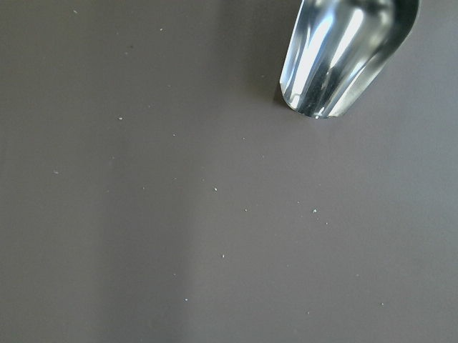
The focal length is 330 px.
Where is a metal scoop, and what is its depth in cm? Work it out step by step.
Position in the image: (344, 57)
Edge pixels: (290, 37), (385, 64)
Apparent span = sqrt((385 - 290)**2 + (64 - 37)**2) = 99 px
Actual span ~ 8.8 cm
Depth = focal length * actual span / apparent span = 330 * 8.8 / 99 = 29.3 cm
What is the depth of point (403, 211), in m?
0.33
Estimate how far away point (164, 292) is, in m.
0.34
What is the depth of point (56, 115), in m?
0.33
